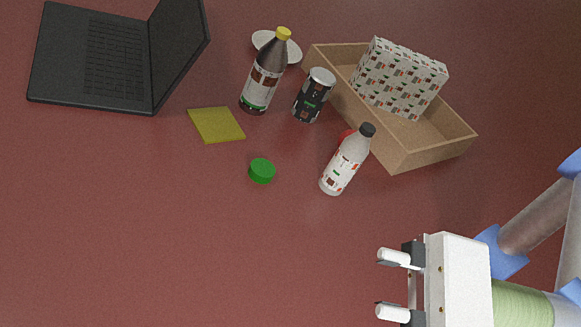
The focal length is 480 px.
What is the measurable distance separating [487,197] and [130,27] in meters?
0.959

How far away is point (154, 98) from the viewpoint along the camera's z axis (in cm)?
94.5

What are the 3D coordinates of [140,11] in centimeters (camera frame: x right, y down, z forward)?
(-37.1, -37.7, 117.9)

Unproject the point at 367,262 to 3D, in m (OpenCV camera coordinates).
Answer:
(0.145, 0.187, 0.895)

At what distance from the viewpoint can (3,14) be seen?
0.983m

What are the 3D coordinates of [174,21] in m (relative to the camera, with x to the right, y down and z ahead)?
(-0.242, -0.296, 0.990)

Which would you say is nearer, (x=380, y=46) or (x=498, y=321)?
(x=498, y=321)

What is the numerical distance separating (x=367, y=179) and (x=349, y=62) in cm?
45.8

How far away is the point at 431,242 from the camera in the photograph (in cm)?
43.1

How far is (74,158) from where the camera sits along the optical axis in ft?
2.645

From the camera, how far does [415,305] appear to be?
1.400ft

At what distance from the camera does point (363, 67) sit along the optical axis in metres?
1.214

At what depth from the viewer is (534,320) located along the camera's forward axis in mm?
434

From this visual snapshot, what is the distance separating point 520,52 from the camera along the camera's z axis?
2.067 m

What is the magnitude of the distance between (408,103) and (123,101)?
0.730 meters

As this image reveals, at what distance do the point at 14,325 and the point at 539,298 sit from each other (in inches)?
23.87

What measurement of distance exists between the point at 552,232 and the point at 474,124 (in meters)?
0.779

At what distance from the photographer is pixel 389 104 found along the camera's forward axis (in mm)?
1276

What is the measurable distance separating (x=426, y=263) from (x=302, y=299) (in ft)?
1.312
